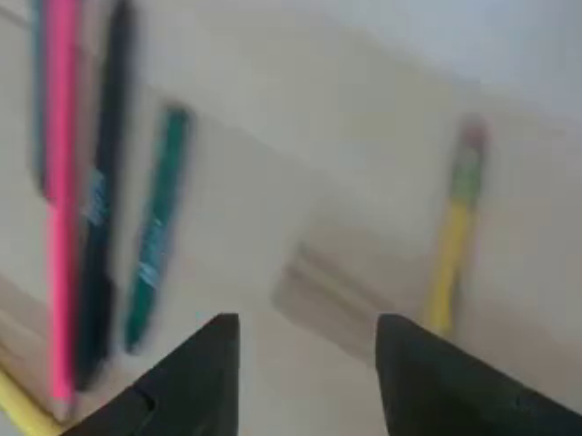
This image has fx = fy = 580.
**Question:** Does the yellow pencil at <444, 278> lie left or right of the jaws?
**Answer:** Right.

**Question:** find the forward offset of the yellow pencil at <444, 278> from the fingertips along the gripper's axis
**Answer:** Approx. 2.3 inches.

